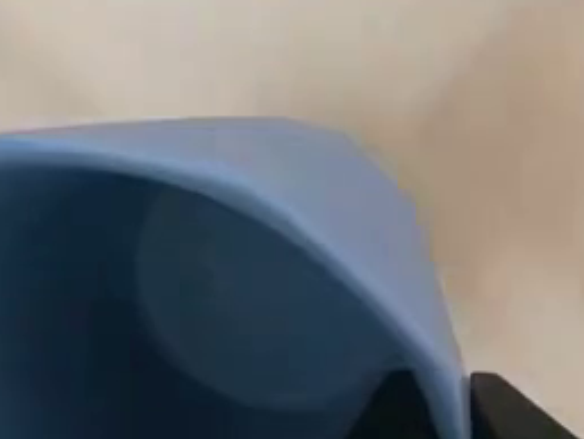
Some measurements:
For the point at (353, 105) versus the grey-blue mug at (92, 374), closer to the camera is the grey-blue mug at (92, 374).
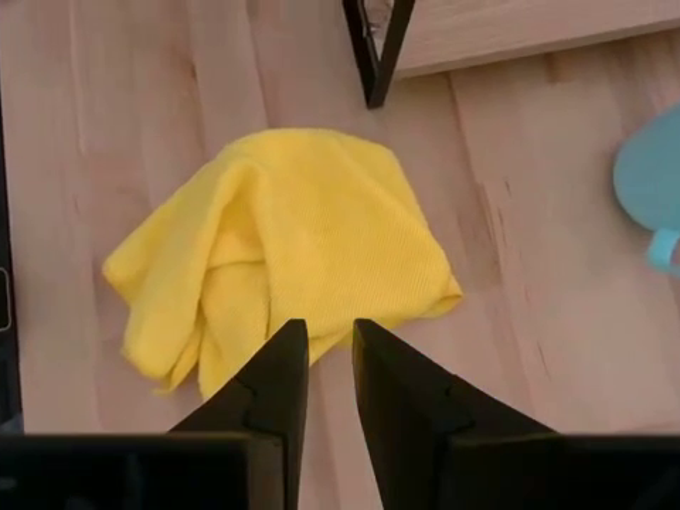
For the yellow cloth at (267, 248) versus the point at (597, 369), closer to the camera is the yellow cloth at (267, 248).
